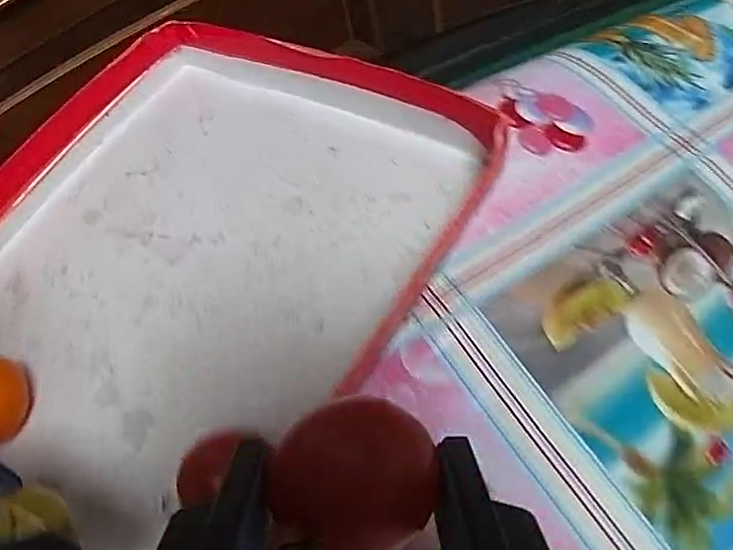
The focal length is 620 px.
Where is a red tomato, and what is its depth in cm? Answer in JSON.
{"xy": [356, 480], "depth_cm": 10.2}
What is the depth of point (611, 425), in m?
0.184
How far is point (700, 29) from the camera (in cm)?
28.1
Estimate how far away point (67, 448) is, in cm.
20.5
